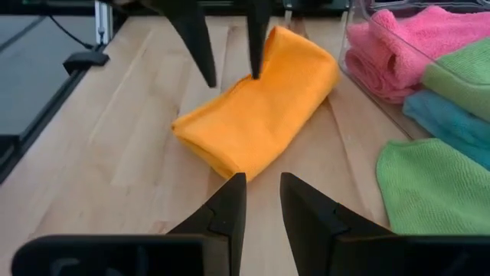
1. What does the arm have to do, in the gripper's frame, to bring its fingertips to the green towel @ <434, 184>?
right: 16.2cm, down: 6.0cm, forward: 9.8cm
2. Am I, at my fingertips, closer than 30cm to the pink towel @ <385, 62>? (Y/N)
Y
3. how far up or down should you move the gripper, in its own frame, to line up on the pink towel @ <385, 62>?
up: 4.0cm
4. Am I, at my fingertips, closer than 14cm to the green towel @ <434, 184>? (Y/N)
N
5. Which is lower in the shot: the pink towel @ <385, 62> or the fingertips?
the fingertips
